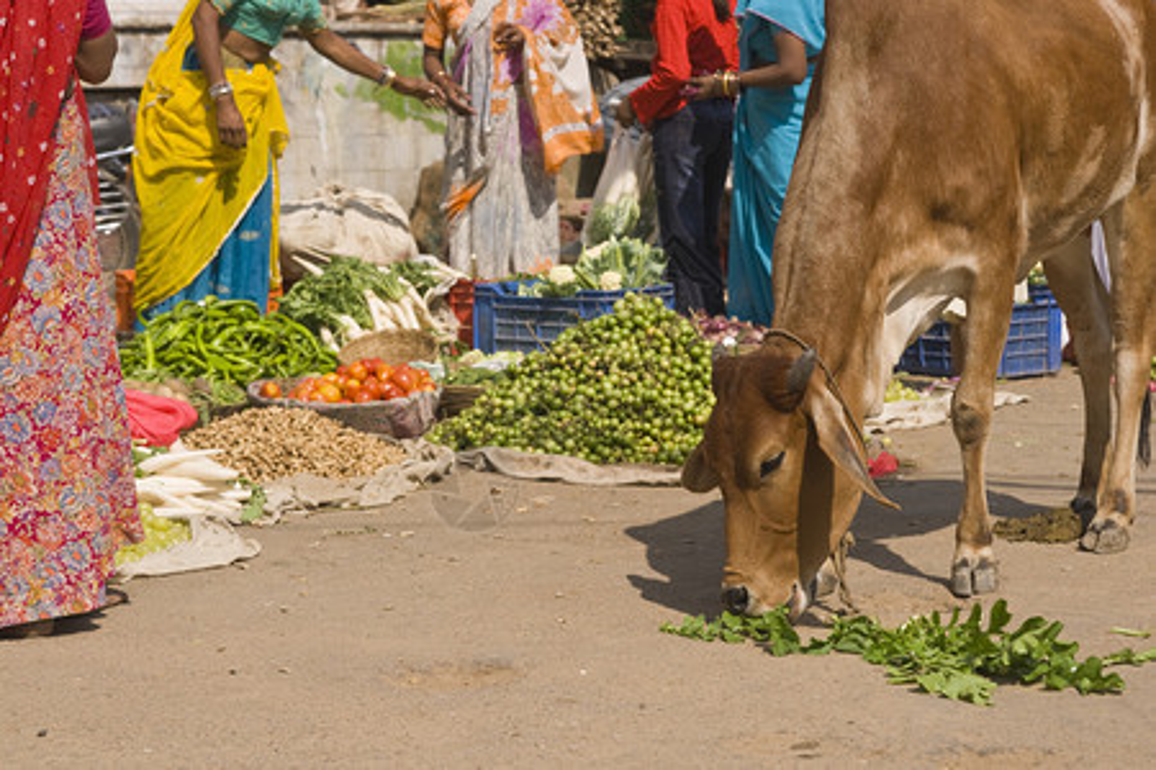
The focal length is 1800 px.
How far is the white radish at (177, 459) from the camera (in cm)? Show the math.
Edges: (142, 471), (220, 449)
True size ≈ 32.2 cm
Apparent size = √((220 − 142)² + (471 − 449)²) = 81 px
Depth = focal length × true size ÷ apparent size = 1800 × 32.2 ÷ 81 = 715.6 cm
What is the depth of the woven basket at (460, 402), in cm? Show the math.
Edges: (441, 392), (483, 392)
True size ≈ 21.6 cm
Apparent size = 483 − 441 = 42 px
Depth = focal length × true size ÷ apparent size = 1800 × 21.6 ÷ 42 = 925.7 cm
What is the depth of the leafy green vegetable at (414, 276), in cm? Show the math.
Edges: (399, 262), (432, 288)
True size ≈ 26.3 cm
Apparent size = √((432 − 399)² + (288 − 262)²) = 42 px
Depth = focal length × true size ÷ apparent size = 1800 × 26.3 ÷ 42 = 1127.1 cm
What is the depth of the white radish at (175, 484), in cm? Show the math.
Edges: (136, 480), (215, 490)
True size ≈ 31.1 cm
Apparent size = √((215 − 136)² + (490 − 480)²) = 80 px
Depth = focal length × true size ÷ apparent size = 1800 × 31.1 ÷ 80 = 699.8 cm
